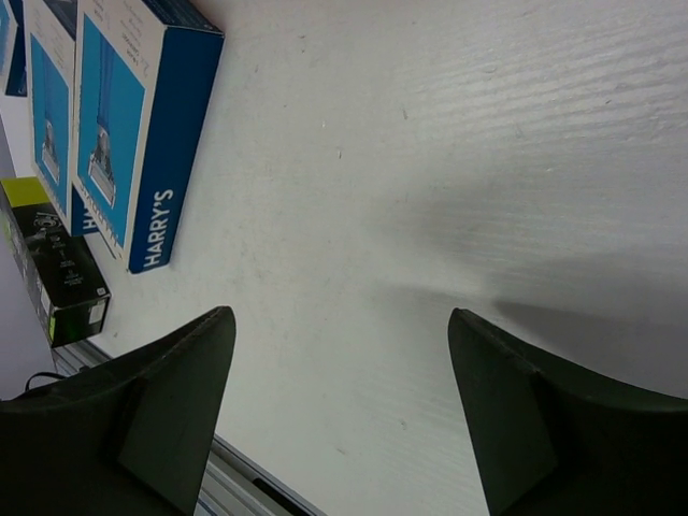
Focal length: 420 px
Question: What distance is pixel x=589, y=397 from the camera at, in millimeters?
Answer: Approx. 68 millimeters

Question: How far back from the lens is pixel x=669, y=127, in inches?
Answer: Approx. 4.3 inches

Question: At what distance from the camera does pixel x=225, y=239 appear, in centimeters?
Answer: Approx. 27.5 centimeters

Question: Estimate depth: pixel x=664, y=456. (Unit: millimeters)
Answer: Approx. 52 millimeters

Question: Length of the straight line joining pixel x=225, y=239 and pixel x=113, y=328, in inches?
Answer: Approx. 11.8 inches

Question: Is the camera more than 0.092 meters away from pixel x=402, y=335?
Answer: Yes

